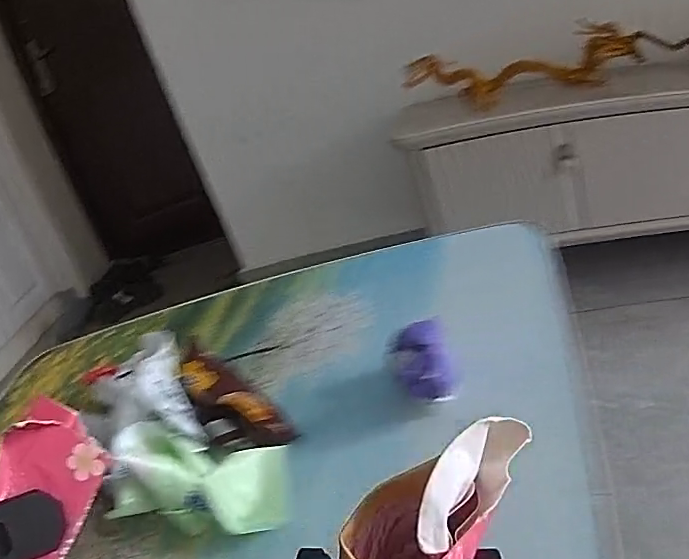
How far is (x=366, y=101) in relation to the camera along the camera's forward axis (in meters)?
1.438

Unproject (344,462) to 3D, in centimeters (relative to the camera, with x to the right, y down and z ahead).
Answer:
(-0.1, 9.4, 30.8)

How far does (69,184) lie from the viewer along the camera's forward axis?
2.469 m

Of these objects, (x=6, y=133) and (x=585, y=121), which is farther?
(x=6, y=133)

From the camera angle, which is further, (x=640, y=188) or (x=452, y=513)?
(x=640, y=188)

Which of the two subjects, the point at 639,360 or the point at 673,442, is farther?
the point at 639,360

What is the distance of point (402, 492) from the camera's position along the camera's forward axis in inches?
4.50

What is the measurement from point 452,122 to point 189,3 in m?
0.766

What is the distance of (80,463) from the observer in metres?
0.163

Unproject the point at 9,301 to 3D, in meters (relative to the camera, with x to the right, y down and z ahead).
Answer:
(-1.344, 0.025, 2.224)

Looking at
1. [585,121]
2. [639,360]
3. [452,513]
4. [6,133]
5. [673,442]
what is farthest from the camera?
[6,133]

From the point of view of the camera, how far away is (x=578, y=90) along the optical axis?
1.132 m

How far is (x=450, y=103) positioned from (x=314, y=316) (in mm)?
971

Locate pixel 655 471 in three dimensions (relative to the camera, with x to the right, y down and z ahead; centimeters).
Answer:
(43.7, 25.5, 75.5)

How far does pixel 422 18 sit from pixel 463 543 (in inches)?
53.91

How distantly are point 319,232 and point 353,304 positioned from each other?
121.0 cm

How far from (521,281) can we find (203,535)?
263 millimetres

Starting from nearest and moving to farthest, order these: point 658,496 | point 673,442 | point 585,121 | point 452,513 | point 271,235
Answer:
1. point 452,513
2. point 658,496
3. point 673,442
4. point 585,121
5. point 271,235

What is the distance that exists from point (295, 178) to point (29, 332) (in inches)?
55.98

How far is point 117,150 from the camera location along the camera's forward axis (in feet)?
7.751

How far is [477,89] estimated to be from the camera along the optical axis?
122.8 centimetres

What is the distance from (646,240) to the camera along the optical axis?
134.0 cm

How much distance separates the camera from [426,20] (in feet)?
4.281
